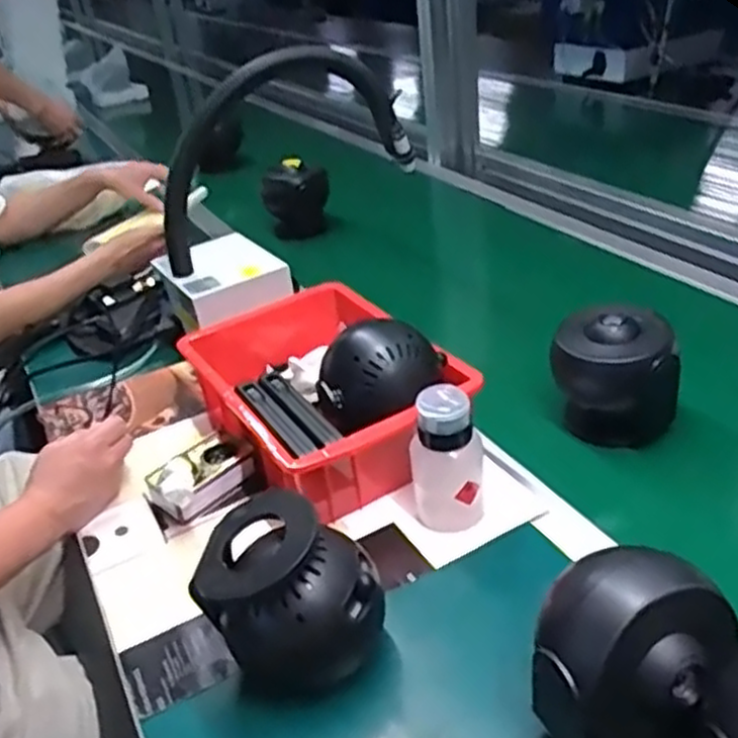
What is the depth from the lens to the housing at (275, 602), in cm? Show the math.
Edges: (235, 507), (350, 676)
True span across the line of sight: about 14.4 cm
Span in the image = sqrt((350 - 235)^2 + (676 - 507)^2) = 204 px
Focal length: about 780 px
Distance = focal length * true span / span in the image = 780 * 14.4 / 204 = 55.1 cm
